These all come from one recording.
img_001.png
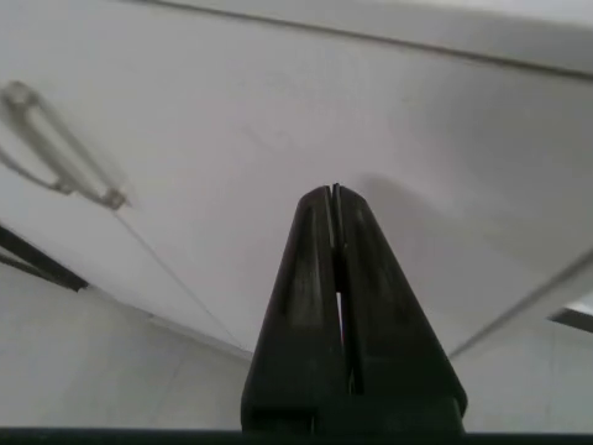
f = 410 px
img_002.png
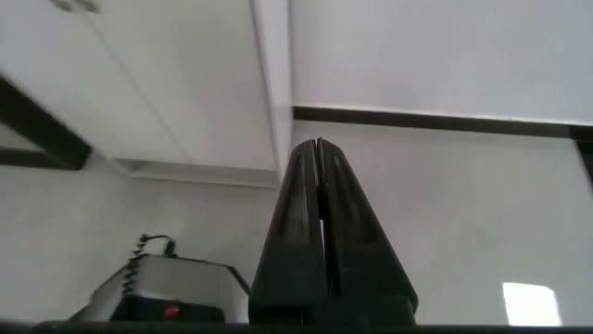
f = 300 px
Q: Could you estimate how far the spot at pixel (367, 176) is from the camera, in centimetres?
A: 94.1 centimetres.
